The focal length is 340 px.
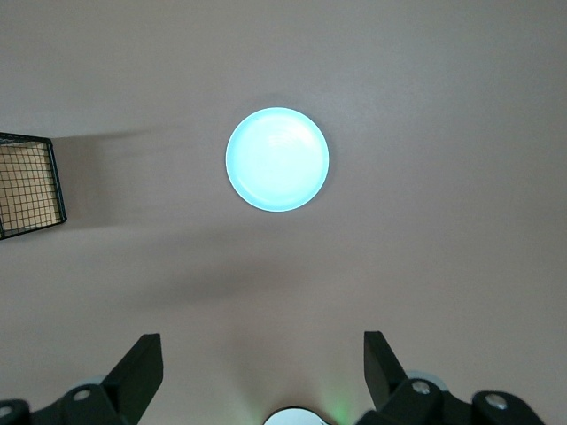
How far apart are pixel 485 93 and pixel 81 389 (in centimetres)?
70.1

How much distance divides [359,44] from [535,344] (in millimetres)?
675

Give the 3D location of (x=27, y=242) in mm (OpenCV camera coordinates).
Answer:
(-496, 54, 653)

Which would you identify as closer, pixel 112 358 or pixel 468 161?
pixel 468 161

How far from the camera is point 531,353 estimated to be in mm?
682

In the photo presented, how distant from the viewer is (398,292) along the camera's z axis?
664 millimetres

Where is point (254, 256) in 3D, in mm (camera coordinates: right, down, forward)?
(-59, 81, 656)

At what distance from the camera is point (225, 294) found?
669mm

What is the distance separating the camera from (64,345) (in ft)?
2.257

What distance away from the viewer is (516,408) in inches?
3.60

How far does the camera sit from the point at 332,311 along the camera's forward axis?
672 millimetres

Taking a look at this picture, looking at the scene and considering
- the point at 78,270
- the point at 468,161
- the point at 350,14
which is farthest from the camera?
the point at 78,270

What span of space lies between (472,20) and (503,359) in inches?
25.44

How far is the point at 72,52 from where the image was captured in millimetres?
598

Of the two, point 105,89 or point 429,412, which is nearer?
point 429,412

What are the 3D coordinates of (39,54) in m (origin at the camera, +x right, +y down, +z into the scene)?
(-0.434, -0.281, 0.599)

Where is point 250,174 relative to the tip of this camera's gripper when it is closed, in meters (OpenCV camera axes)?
(-0.053, -0.131, 0.462)

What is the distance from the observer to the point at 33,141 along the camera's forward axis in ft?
1.890

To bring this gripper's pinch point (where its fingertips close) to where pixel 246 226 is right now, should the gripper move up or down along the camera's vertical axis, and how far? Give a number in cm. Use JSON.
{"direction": "up", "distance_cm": 3.7}

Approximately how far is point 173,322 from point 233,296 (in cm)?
13.4

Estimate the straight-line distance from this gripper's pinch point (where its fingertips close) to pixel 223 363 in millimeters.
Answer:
593

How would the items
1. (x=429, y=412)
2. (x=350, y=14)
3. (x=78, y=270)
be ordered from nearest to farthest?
(x=429, y=412) < (x=350, y=14) < (x=78, y=270)

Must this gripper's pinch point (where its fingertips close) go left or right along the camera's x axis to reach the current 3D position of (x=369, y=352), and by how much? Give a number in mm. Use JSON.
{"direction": "right", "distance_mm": 45}

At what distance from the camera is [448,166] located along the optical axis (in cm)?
62.4

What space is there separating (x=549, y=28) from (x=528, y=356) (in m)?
0.613

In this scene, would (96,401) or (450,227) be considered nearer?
(96,401)

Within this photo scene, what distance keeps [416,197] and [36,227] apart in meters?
0.682
